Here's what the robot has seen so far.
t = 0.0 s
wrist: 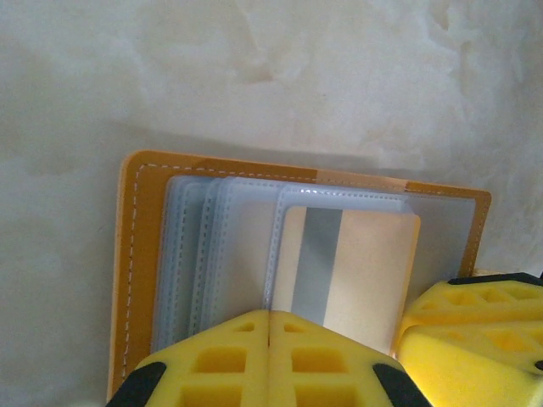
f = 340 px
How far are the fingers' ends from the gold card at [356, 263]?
3.4 cm
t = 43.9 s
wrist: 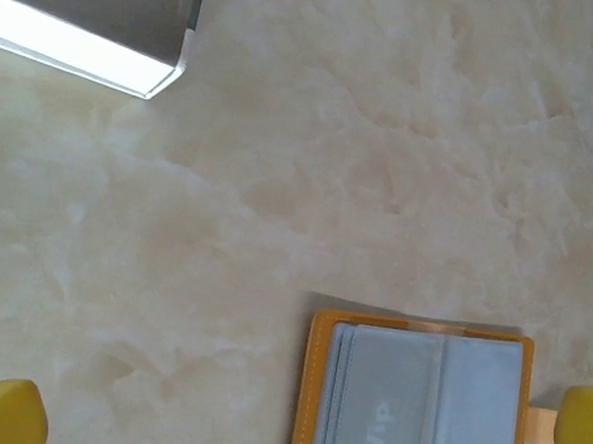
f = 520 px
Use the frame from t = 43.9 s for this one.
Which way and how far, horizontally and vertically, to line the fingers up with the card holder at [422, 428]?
Right 5.9 cm and down 12.6 cm
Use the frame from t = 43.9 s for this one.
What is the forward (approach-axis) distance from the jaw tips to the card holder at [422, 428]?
10.9 cm
